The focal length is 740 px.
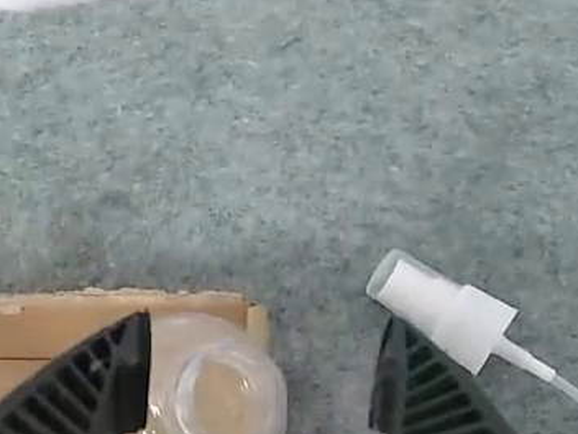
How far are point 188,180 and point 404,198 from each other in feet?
0.282

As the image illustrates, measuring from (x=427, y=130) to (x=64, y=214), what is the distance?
0.493 ft

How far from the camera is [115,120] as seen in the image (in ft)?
1.041

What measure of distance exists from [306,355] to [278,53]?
5.19 inches

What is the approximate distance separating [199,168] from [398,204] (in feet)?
0.264

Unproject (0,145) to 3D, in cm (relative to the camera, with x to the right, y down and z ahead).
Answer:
(-12.4, -3.1, 31.1)

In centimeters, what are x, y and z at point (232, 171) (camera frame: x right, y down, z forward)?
(-2.3, -1.8, 29.8)

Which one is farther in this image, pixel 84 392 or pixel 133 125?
pixel 133 125

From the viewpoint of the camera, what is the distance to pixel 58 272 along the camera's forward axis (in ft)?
0.939

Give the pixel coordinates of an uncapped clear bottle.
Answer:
(204, 423)

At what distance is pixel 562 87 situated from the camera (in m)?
0.302

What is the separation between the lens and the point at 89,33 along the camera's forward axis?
13.27 inches

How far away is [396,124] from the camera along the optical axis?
0.988ft

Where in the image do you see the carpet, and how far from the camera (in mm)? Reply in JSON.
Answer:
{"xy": [503, 74], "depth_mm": 307}

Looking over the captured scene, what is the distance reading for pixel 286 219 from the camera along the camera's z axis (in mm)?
289

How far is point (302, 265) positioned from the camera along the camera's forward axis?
28.2 centimetres

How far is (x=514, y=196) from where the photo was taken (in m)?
0.283

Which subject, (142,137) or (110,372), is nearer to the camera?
(110,372)
